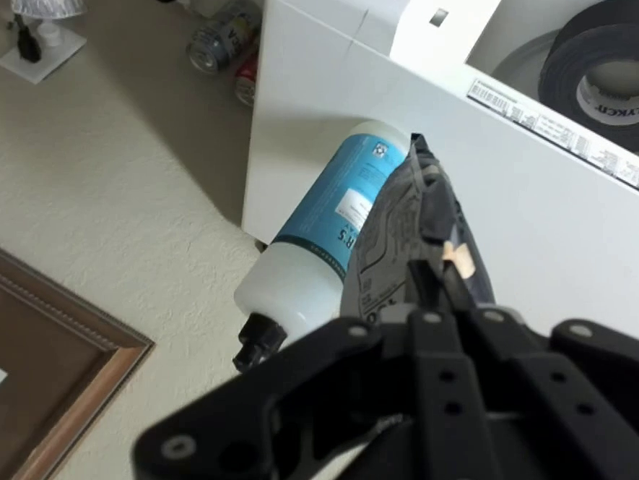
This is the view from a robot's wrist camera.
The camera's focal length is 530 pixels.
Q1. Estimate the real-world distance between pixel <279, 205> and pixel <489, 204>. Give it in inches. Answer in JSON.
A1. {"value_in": 8.9}

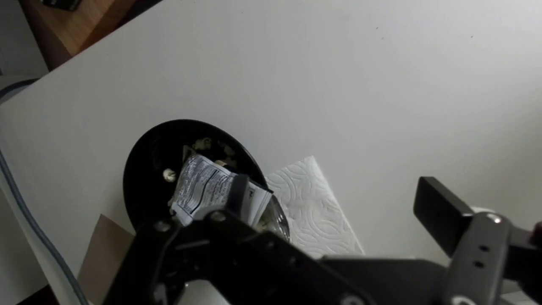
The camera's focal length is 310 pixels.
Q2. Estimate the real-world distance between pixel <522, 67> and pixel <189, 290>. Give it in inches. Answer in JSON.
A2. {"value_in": 17.6}

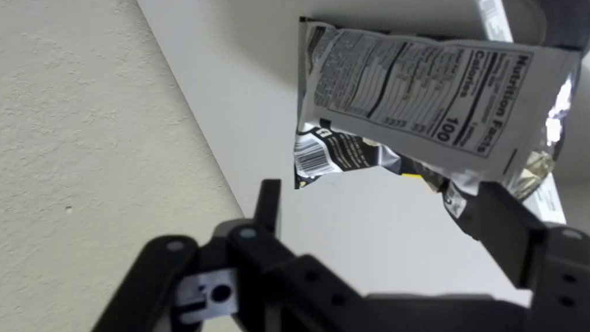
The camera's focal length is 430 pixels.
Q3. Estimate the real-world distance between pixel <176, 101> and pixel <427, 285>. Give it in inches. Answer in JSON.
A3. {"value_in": 11.8}

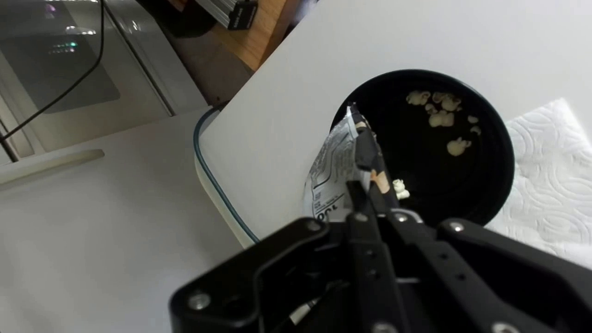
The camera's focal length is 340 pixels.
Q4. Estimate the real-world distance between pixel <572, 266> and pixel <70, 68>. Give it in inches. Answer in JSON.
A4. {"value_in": 59.0}

